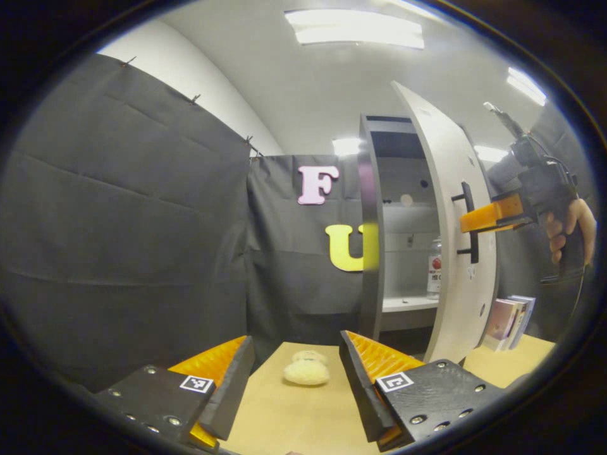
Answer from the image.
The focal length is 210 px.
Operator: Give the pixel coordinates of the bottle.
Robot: column 434, row 269
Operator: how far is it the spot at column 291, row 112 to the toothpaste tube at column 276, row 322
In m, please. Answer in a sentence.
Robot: I can't tell, because I don't see any toothpaste tube.
